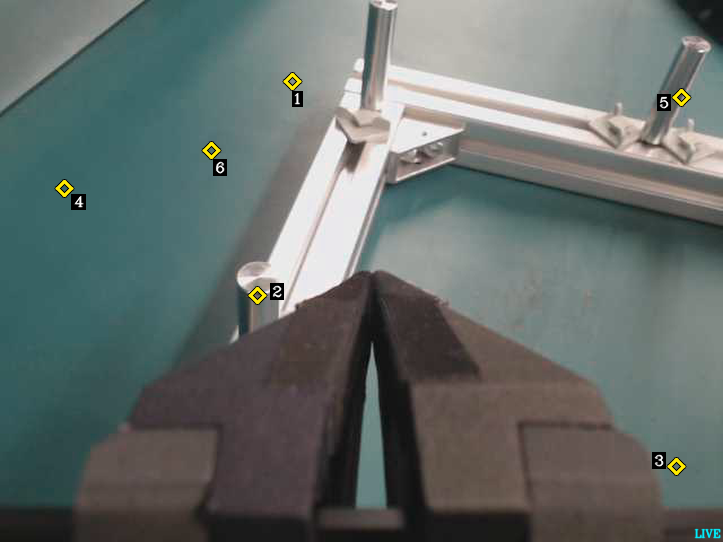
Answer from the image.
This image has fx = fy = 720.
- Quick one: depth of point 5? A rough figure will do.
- Roughly 33 cm.
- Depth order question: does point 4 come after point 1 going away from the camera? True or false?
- False.
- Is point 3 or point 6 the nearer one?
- Point 3.
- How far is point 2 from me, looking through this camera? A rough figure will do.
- Roughly 20 cm.
